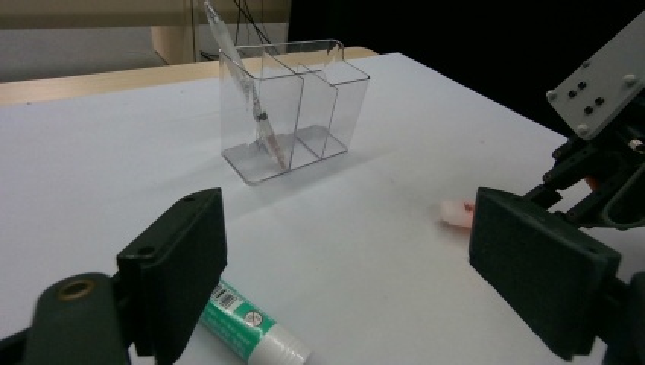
please estimate depth for the glue stick near (254,327)
(in mm) Return JSON.
=> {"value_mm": 174}
please estimate depth for the pen near (244,84)
(in mm) Return JSON.
=> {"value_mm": 243}
please estimate depth for the spot at pixel (19,55)
(in mm) Return JSON.
=> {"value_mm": 1732}
please estimate depth for the organiser near (346,107)
(in mm) Return JSON.
=> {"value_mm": 312}
please estimate depth for the spot at pixel (49,25)
(in mm) Return JSON.
=> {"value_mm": 1282}
please estimate depth for the spot at pixel (393,190)
(in mm) Return JSON.
=> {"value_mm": 326}
